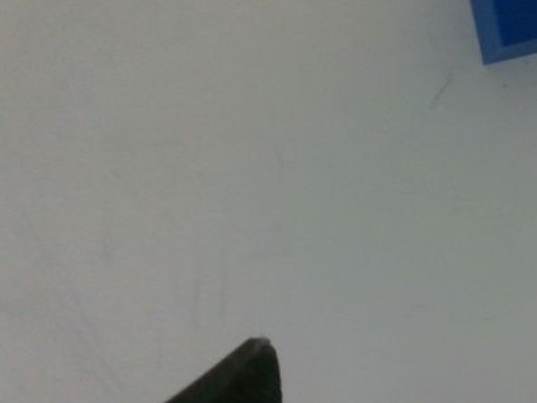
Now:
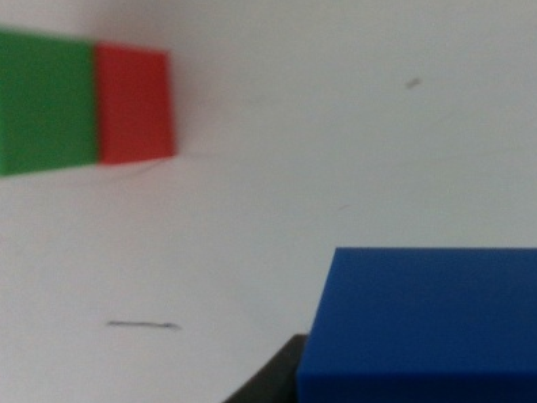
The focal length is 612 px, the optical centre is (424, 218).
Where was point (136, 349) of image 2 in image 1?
out of view
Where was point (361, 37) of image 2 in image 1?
out of view
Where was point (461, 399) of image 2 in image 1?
moved
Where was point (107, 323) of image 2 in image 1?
out of view
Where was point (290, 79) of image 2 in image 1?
out of view
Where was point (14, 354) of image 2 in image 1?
out of view
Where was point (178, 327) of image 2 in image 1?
out of view
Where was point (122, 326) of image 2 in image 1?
out of view
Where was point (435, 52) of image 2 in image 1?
out of view
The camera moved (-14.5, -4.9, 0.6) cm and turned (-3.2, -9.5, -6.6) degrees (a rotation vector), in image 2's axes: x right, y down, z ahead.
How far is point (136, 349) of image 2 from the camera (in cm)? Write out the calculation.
In image 1: out of view, so can't triangulate
Depth by eye ≈ 31.7 cm
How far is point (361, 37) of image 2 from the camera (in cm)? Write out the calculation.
In image 1: out of view, so can't triangulate
Depth by eye ≈ 28.2 cm
